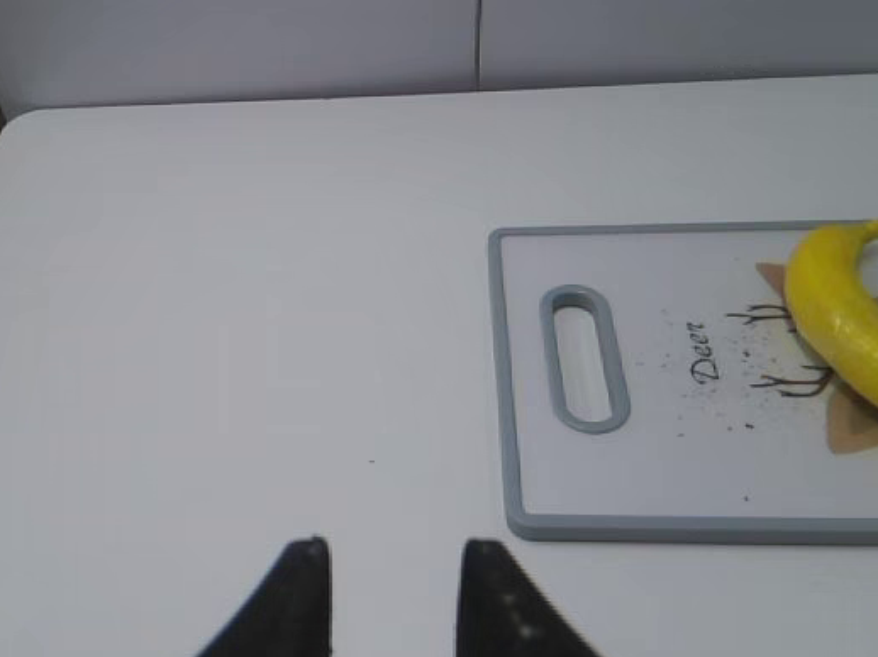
(1) In a straight line, how far is the board at 646,517 from the fingertips? (Unit: mm)
Solution: 298 millimetres
